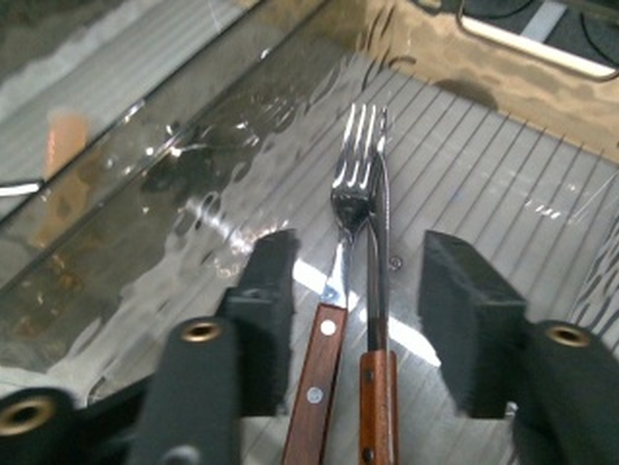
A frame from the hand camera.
What distance separates the spot at column 459, row 39 from the camera? Round it. Reply in plain English.
=> The spot at column 459, row 39 appears at a camera distance of 9in.
Between the spot at column 467, row 30 and the spot at column 383, row 415, how far is it? Round it. Reply in plain English.
=> The real-world distance between the spot at column 383, row 415 and the spot at column 467, row 30 is approximately 8in.
How much farther off is the spot at column 467, row 30 than the spot at column 383, row 415? Round it. Reply in plain English.
=> The spot at column 467, row 30 is farther from the camera than the spot at column 383, row 415 by 3in.
Estimate the camera's range to the spot at column 45, row 328. Round it. Reply in plain English.
=> The range from the camera to the spot at column 45, row 328 is 6in.
I'd like the distance from the camera to the spot at column 169, row 179. Round it. Reply in plain English.
=> The spot at column 169, row 179 appears at a camera distance of 6in.
Depth estimate for the spot at column 345, row 152, please. Round it. Reply in plain English.
=> From the lens, the spot at column 345, row 152 is about 9in away.
